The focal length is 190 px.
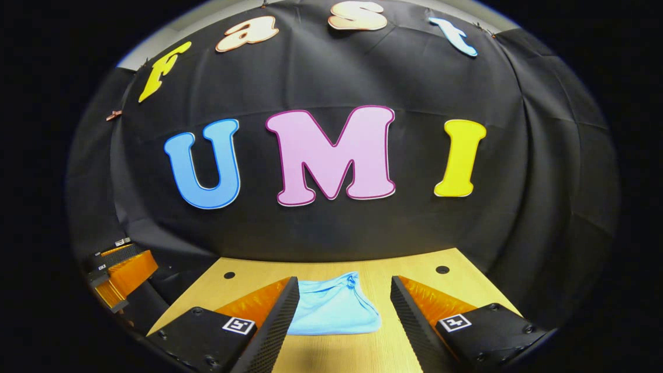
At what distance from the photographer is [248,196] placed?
0.566 metres

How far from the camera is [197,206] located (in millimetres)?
569

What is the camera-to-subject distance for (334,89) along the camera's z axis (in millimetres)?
453

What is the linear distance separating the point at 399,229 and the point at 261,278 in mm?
564

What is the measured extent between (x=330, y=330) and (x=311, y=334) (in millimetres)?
53

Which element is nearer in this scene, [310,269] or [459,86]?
[459,86]

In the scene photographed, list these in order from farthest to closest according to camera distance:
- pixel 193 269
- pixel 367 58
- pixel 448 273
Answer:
pixel 193 269 → pixel 448 273 → pixel 367 58

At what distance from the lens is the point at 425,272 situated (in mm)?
546

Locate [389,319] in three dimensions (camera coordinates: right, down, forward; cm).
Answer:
(14.8, 39.9, 36.2)

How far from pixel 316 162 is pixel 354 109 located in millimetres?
202

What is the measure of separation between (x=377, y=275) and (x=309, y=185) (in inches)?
16.85

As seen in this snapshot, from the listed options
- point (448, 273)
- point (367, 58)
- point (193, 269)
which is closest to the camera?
point (367, 58)

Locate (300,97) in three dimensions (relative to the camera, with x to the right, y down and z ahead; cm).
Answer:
(-8.7, -27.7, 46.2)

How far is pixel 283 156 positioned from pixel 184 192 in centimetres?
42.9

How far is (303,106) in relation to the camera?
0.470 metres

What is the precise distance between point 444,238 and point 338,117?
2.099 feet

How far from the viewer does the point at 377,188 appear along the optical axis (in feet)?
1.813

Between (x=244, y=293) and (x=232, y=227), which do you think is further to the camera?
(x=232, y=227)

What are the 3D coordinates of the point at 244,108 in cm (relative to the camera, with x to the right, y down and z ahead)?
(-25.5, -26.0, 46.5)

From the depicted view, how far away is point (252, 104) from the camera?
1.516 feet

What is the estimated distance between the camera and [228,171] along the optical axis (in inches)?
20.65

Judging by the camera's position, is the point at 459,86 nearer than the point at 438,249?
Yes

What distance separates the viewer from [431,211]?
582mm
